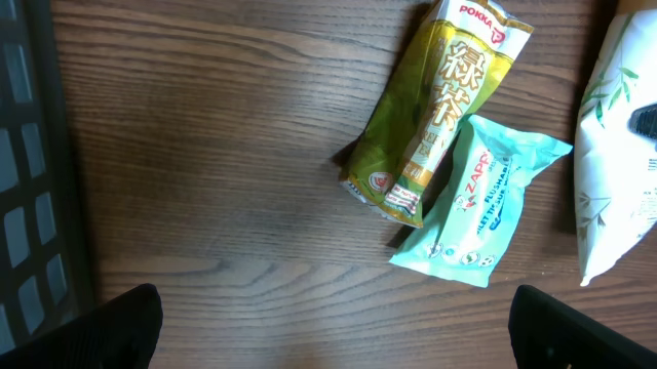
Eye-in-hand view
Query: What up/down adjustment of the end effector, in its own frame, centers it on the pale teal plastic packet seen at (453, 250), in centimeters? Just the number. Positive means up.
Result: -7.1
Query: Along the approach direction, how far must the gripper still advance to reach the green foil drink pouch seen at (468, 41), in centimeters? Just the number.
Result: 11.7
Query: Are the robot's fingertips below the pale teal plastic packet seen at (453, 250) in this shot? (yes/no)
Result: yes
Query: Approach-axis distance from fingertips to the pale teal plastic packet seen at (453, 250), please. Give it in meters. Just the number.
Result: 0.118
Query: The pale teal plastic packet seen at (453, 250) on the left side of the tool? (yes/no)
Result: no
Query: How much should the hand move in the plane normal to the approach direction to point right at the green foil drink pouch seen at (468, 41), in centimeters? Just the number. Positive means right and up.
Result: (7.3, 6.4)
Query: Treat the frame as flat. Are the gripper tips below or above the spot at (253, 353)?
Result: above
